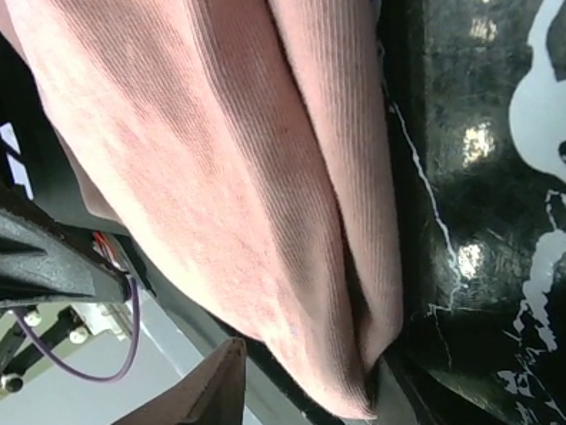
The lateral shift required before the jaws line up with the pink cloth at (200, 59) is 0.7 inches to the left.
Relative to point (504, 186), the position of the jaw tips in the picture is lower.
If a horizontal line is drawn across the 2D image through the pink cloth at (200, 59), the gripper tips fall below it.
